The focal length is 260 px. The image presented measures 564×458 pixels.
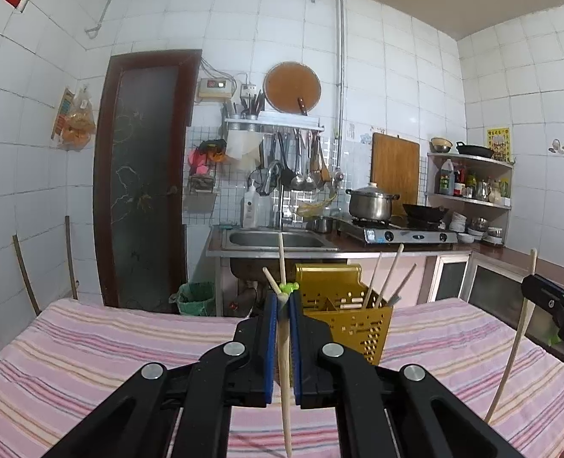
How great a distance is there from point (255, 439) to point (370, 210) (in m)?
1.257

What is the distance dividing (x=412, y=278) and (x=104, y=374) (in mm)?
1473

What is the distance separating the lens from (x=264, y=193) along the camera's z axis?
1528 millimetres

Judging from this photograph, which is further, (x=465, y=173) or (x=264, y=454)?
(x=465, y=173)

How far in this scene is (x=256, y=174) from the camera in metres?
1.518

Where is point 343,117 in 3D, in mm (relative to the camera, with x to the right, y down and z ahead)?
(415, -751, 1623)

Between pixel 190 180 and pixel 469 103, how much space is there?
8.035ft

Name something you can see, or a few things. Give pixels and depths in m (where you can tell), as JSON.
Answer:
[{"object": "steel sink", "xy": [278, 239]}, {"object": "pot", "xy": [371, 205], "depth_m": 1.328}, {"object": "green clip", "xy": [288, 289]}, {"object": "brown door", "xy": [141, 175], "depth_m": 1.459}, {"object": "yellow perforated utensil basket", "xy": [345, 317], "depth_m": 0.320}]

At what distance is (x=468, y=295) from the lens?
4.350 ft

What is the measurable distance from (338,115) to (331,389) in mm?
1776

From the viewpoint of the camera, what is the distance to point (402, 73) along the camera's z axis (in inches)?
64.97

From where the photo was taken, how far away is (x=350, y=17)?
1488 mm

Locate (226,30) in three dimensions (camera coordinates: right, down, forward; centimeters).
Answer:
(-36.7, -132.8, 136.0)

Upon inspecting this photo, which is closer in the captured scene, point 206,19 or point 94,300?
point 206,19

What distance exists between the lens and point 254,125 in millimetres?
1451

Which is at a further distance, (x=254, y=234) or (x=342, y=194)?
(x=342, y=194)

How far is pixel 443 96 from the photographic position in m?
1.762

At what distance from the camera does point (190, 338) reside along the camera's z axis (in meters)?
0.421
